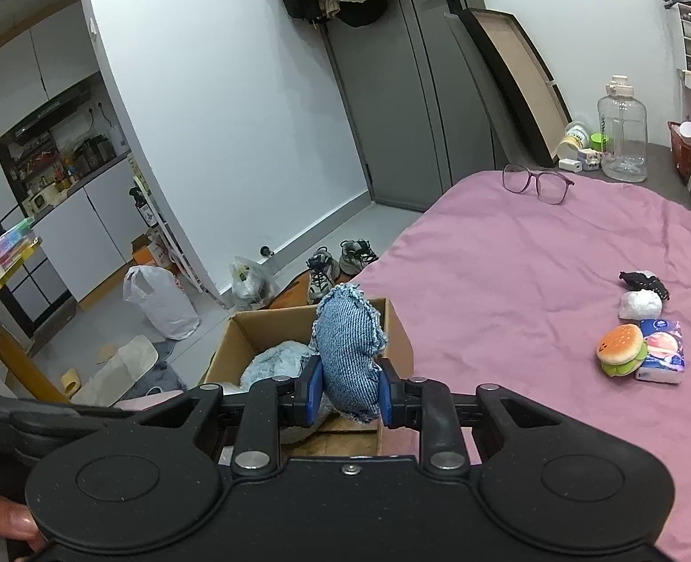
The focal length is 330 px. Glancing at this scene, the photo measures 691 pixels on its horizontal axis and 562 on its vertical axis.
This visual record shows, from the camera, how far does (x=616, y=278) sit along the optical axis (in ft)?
0.967

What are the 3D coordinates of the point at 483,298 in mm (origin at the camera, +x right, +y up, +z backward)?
(155, -20, -354)

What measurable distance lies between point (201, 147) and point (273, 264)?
1.871 ft

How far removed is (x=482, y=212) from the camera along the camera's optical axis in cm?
46.7

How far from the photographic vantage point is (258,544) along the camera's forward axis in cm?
3.5

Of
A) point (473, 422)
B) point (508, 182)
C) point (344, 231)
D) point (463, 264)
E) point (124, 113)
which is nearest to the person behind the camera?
point (473, 422)

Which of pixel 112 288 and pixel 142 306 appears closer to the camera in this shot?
pixel 142 306

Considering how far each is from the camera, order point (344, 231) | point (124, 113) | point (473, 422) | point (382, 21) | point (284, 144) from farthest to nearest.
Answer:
point (344, 231), point (284, 144), point (382, 21), point (124, 113), point (473, 422)

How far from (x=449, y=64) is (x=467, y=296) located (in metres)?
1.000

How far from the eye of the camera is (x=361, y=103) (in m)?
1.362

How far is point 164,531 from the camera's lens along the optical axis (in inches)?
1.27

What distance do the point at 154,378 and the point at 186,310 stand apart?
0.307m

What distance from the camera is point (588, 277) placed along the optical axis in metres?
0.315

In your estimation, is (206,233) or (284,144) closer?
(206,233)

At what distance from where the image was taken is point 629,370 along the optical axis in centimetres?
19.6

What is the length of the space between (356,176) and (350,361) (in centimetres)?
158.1

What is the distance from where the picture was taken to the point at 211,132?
3.524ft

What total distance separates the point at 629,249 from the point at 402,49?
1.108m

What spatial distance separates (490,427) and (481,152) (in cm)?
124.4

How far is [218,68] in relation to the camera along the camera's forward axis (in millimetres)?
996

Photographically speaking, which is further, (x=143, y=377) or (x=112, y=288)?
(x=112, y=288)

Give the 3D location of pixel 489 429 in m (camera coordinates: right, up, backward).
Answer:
(0.035, -0.037, -0.071)

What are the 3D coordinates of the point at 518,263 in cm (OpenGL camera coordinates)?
(21.3, 2.2, -37.1)
